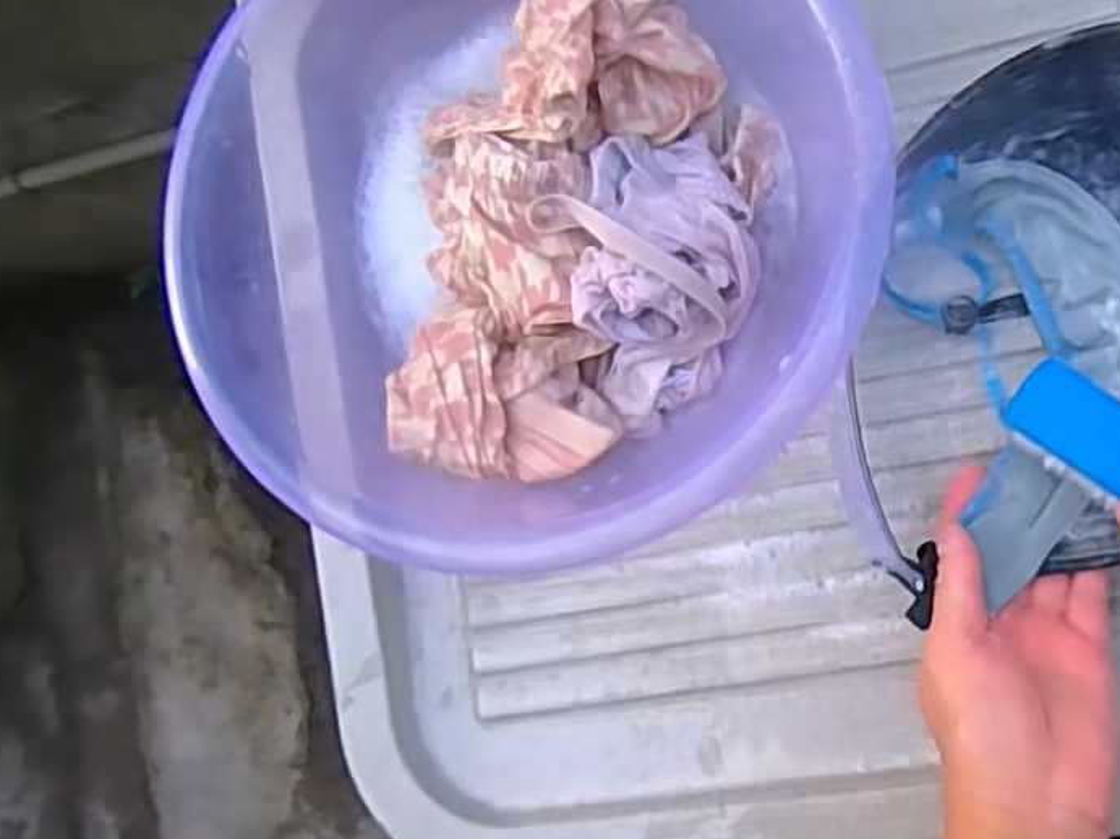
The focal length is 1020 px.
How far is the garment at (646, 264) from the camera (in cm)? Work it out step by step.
Edges: (613, 136), (648, 430)
Real size ≈ 13.8 cm
Apparent size = sqrt((648 - 613)^2 + (430 - 136)^2) = 296 px
Depth = focal length * real size / apparent size = 1020 * 13.8 / 296 = 47.6 cm
